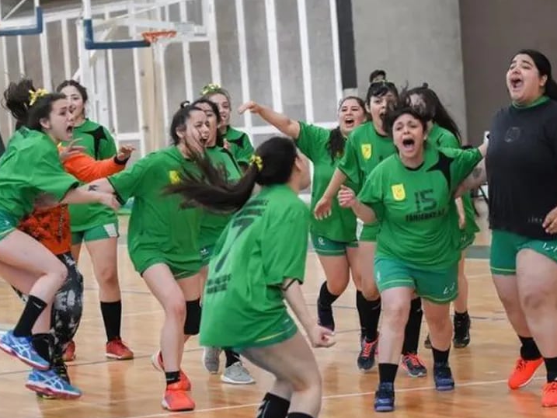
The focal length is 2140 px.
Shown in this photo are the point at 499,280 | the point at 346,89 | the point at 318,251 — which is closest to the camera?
the point at 499,280

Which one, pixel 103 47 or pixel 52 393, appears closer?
pixel 52 393

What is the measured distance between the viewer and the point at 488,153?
11222mm

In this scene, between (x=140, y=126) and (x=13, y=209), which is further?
(x=140, y=126)

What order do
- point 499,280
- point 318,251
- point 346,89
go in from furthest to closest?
point 346,89
point 318,251
point 499,280

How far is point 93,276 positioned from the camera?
2379 centimetres

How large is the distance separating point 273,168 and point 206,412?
9.85 feet

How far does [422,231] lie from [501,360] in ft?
6.64

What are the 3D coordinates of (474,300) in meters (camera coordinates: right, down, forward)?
(1.61, 0.75, 17.63)

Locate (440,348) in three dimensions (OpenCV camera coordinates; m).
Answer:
(0.90, 0.77, 11.80)

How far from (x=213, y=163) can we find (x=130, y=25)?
2092 centimetres

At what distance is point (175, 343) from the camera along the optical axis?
1162 cm

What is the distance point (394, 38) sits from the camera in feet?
108

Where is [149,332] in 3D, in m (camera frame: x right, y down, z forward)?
(-0.99, 0.95, 16.48)

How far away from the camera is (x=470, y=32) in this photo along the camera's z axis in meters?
32.7

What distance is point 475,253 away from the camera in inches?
906

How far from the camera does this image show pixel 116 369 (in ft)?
45.6

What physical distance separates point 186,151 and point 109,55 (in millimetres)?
26431

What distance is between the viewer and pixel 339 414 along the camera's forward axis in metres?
11.1

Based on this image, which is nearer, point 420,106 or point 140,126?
point 420,106

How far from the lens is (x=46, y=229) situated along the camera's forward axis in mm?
12366

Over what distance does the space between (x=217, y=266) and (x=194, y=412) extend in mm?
2759

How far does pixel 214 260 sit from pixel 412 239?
2.63 m
